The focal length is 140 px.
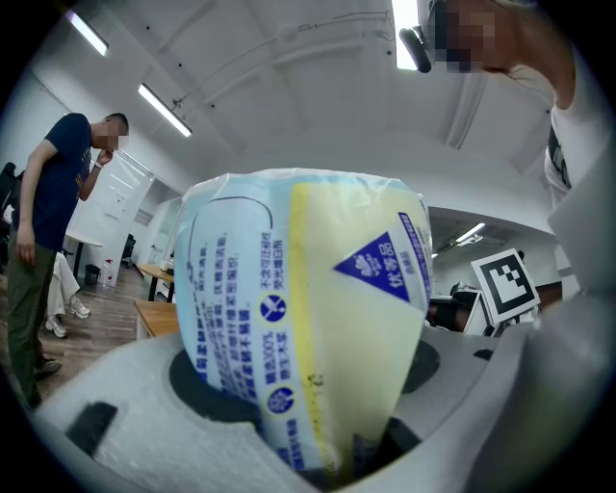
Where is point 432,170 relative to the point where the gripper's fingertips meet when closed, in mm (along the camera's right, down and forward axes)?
(1698, -1084, 1376)

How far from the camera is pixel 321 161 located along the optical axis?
2.036 meters

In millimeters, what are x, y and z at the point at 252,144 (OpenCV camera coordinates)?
(-1213, -2236, 2708)

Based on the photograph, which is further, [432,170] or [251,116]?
[251,116]

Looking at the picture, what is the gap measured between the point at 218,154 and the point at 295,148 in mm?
1915

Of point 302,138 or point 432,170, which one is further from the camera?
point 302,138

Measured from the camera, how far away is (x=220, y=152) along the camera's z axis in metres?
2.666

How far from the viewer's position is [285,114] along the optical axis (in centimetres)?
205.0

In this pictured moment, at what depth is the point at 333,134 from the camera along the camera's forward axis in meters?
2.145

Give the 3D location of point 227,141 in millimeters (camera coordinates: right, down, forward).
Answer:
(-1691, -2225, 2440)

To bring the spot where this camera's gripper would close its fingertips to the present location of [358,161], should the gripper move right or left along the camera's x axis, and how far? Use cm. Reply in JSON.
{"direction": "right", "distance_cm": 72.3}

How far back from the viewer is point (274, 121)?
7.223ft

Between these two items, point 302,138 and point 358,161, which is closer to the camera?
point 358,161

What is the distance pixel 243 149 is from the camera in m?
2.807

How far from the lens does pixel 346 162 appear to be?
1.905 metres

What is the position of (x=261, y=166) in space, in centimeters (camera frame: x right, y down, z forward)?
(-86.9, -150.4, 245.2)

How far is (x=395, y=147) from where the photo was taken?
68.86 inches

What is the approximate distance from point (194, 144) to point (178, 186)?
0.987m

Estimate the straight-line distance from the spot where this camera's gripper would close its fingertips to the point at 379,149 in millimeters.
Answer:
2510

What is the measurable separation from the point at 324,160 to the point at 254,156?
5.130ft

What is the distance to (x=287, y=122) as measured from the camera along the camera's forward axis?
222.0 cm

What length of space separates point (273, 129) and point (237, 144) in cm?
93.5

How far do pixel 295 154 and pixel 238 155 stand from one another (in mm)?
1571

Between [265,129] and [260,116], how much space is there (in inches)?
11.79
